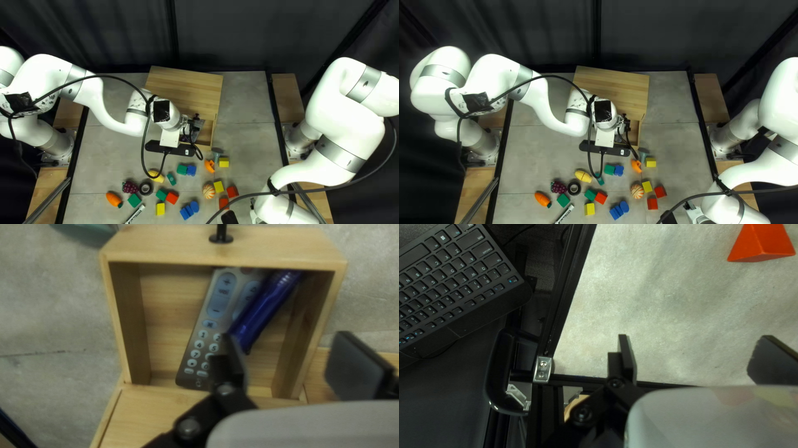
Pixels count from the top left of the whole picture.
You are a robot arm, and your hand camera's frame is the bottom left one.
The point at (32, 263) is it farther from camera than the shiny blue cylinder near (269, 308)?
Yes
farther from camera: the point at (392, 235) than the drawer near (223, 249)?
Yes
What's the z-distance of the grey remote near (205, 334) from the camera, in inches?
9.8 in
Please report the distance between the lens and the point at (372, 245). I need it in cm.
23.3 cm
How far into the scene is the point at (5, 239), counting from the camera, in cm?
26.1 cm
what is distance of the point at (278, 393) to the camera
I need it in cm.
29.0 cm
